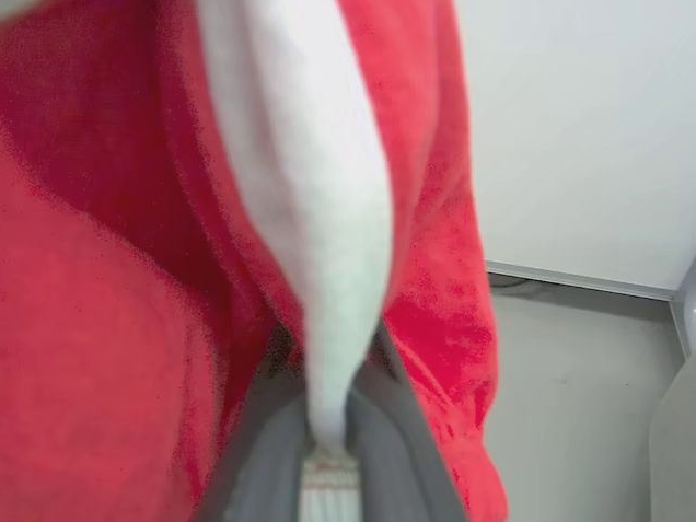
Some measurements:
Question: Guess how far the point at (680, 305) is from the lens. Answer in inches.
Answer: 27.7 inches

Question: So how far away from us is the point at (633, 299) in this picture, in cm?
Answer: 81.1 centimeters

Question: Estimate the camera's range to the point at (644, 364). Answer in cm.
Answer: 71.9 centimeters

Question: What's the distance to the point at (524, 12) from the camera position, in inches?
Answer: 21.4 inches

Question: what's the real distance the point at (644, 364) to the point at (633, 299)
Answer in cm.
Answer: 12.7 centimeters

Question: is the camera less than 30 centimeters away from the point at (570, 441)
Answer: no

